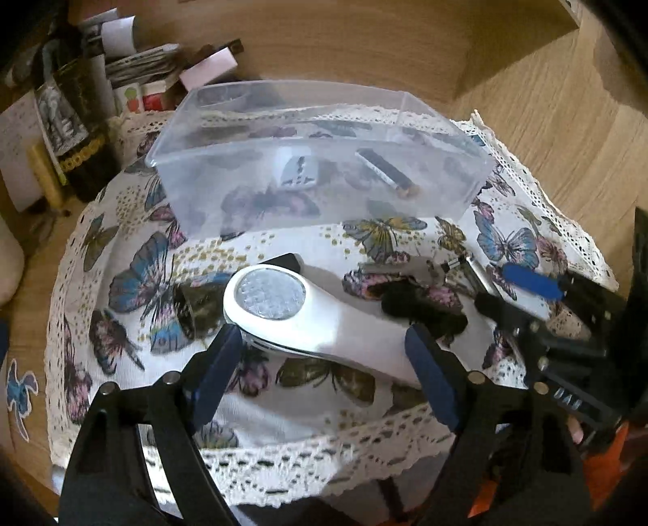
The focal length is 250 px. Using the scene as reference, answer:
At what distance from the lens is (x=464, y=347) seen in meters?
0.145

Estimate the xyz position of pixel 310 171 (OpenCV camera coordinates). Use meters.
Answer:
(-0.008, -0.055, 0.145)

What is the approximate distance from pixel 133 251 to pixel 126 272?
0.062 ft

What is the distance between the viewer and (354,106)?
26.2 cm

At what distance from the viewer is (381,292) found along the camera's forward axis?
164 millimetres

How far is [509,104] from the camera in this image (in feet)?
0.906

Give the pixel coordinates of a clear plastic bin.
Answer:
(316,162)

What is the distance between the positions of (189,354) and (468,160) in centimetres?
23.6

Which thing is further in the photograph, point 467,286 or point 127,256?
point 467,286

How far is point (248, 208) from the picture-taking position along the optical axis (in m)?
0.159

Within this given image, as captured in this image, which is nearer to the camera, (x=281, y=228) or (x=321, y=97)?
(x=281, y=228)

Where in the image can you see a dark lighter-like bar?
(385, 170)

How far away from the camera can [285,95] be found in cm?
23.1

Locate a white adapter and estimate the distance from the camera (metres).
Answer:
(300, 174), 0.145 metres

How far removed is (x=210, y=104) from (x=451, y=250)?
0.290 meters

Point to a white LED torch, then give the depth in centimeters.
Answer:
[308,320], 11.4 centimeters

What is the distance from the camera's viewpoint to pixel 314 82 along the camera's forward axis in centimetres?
22.0

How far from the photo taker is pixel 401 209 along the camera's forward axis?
20.0 cm

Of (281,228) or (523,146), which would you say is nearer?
(281,228)

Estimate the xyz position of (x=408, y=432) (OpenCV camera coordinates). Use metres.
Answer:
(0.047, 0.095, 0.109)

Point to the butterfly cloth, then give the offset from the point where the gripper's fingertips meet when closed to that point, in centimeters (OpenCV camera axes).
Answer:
[122, 283], offset (-14.2, -1.9, 0.2)

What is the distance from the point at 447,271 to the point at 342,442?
0.147 metres
